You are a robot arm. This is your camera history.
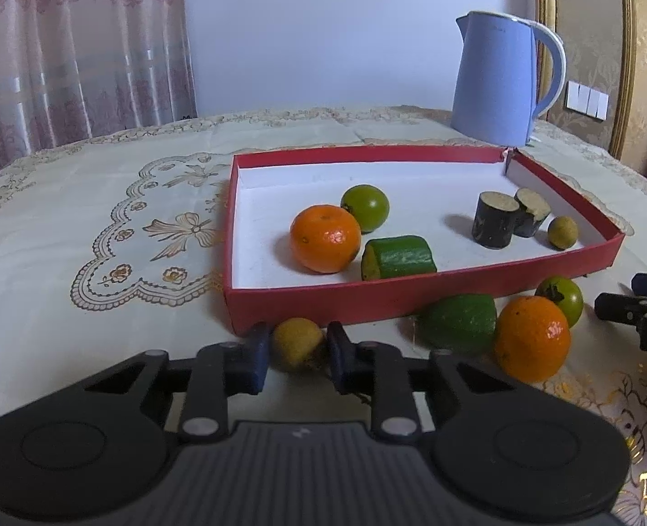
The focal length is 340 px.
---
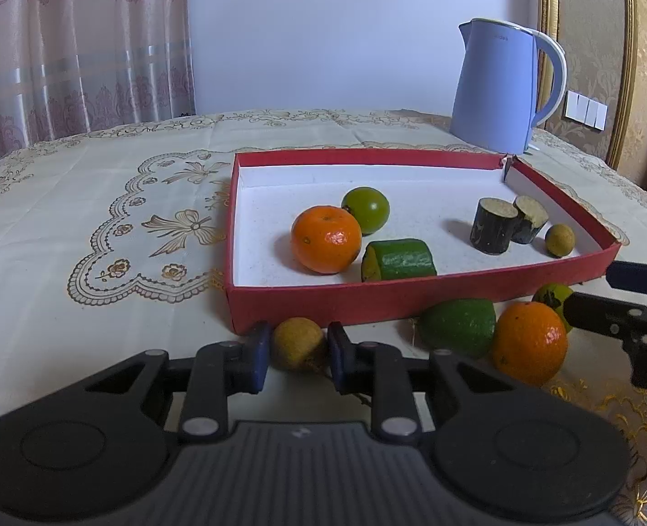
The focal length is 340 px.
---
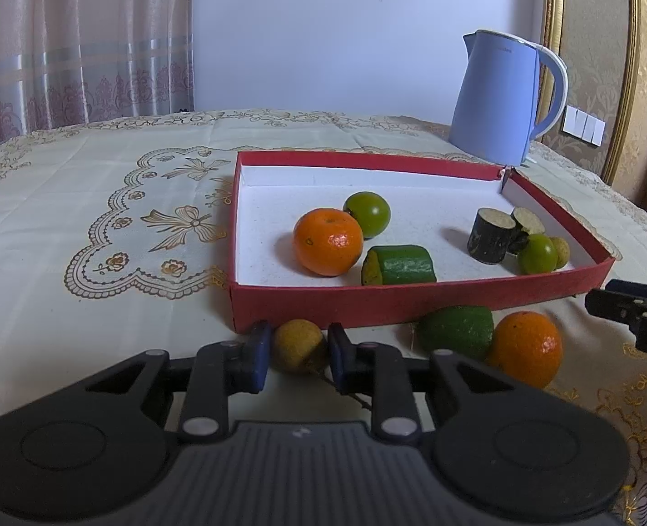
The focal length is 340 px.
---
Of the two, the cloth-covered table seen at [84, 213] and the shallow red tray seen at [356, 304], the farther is the cloth-covered table.
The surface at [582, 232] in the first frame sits 25 cm from the camera.
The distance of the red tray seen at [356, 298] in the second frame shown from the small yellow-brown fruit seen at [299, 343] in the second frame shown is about 4 cm.
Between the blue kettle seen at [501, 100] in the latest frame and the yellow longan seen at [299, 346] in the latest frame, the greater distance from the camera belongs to the blue kettle.
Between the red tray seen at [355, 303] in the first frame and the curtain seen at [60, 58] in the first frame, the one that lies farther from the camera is the curtain.
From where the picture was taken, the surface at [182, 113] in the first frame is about 117 cm away.
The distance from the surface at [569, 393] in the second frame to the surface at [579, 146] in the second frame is 110 cm.
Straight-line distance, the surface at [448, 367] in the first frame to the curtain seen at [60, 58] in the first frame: 105 cm.
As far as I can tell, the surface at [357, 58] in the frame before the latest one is 100 cm from the camera.
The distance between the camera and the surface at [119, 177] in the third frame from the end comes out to 35 cm.
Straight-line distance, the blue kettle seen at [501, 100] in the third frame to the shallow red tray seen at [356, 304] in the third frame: 50 cm.
